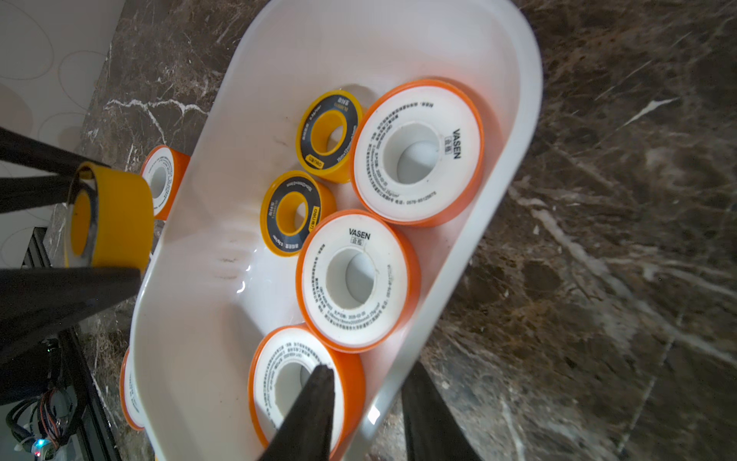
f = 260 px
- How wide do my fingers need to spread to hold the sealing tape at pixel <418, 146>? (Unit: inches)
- Around 2.8 inches, I'd say.
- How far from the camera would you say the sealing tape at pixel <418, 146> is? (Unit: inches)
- That's 5.8 inches.
